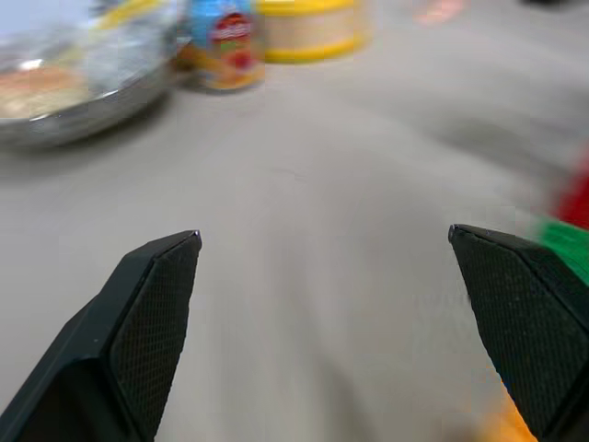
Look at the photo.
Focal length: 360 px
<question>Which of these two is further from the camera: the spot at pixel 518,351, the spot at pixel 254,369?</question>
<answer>spot at pixel 254,369</answer>
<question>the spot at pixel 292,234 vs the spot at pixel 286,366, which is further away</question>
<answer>spot at pixel 292,234</answer>
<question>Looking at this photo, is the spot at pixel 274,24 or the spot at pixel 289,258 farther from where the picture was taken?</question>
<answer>spot at pixel 274,24</answer>
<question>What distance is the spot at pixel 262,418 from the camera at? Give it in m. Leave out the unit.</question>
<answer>0.149</answer>
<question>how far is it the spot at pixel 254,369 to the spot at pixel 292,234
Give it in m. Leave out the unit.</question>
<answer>0.087</answer>
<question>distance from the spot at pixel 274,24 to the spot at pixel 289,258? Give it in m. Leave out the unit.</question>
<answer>0.285</answer>
